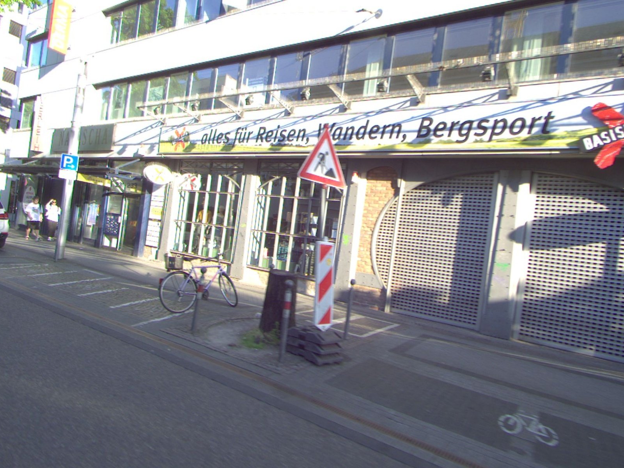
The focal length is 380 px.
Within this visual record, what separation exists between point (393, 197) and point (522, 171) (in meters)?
2.87

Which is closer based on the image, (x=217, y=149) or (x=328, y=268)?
(x=328, y=268)

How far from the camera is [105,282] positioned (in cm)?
909

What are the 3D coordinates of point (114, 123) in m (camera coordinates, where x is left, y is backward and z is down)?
(7.72, -15.60, -4.16)

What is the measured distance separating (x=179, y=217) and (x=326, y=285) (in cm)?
1063

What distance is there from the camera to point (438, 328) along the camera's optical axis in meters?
7.97

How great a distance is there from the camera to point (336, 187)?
17.3 ft

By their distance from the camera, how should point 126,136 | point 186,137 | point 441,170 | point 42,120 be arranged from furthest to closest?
point 42,120, point 126,136, point 186,137, point 441,170

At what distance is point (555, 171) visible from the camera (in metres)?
7.52

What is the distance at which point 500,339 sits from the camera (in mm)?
7695

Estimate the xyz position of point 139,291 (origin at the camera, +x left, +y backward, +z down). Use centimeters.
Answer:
(371, -847, 120)

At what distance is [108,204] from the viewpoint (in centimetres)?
1635

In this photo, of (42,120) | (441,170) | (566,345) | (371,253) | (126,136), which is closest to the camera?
(566,345)

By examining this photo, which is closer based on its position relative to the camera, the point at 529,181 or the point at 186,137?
the point at 529,181

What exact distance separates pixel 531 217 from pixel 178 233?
37.5 feet

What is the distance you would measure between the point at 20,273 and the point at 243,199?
228 inches

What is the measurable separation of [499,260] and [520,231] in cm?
71

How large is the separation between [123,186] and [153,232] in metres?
3.58

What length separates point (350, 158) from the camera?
32.6 ft

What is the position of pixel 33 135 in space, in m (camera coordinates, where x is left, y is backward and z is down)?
(13.15, -19.00, -4.47)

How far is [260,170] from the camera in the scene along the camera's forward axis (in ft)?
39.0

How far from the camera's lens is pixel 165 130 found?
13.8m

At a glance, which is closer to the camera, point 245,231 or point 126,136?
point 245,231
